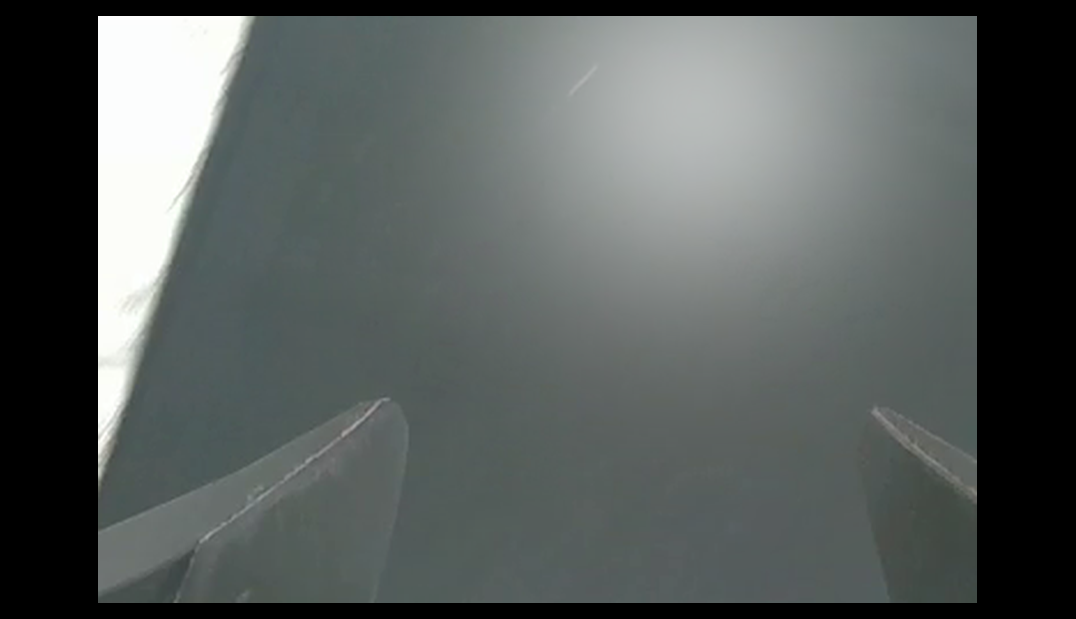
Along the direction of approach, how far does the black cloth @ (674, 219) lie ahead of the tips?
The forward offset of the black cloth @ (674, 219) from the gripper's fingertips along the tool axis is 14.9 cm.
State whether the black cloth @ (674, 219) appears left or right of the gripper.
With respect to the fingers, the black cloth @ (674, 219) is located on the right.
